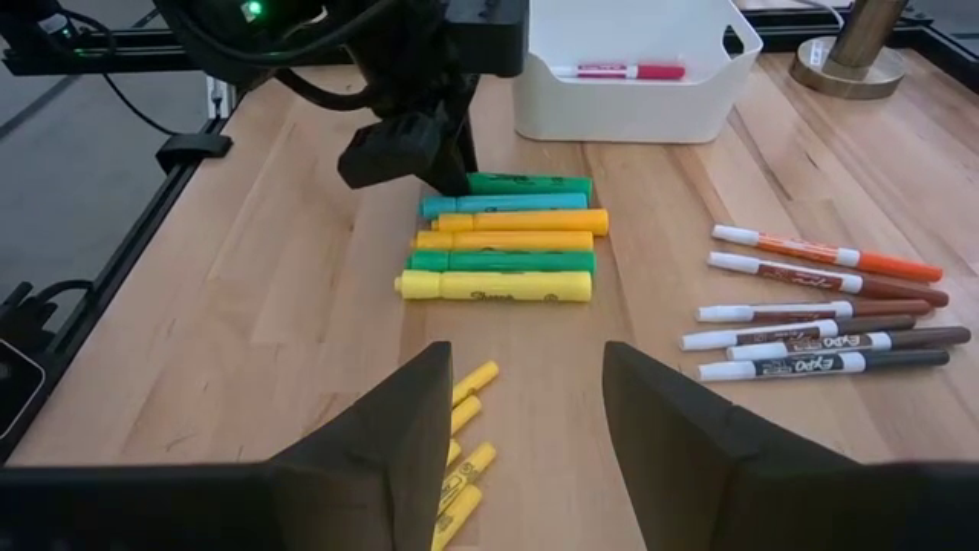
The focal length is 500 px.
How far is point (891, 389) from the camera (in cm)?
26.4
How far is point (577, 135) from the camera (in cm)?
42.6
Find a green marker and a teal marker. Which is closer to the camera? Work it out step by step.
Green marker: pixel (433, 260), depth ~ 31.7 cm
Teal marker: pixel (552, 201), depth ~ 35.3 cm
Comparison: 31.7 < 35.3
Closer: green marker
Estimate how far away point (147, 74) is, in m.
0.55
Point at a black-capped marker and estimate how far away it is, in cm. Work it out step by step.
Pixel: (851, 361)
Endpoints: (699, 372), (948, 356)
Size in the image = sqrt((948 - 699)**2 + (372 - 356)**2) = 250 px
Physical size ~ 13.5 cm
Distance = focal length * physical size / size in the image = 500 * 13.5 / 250 = 27.0 cm
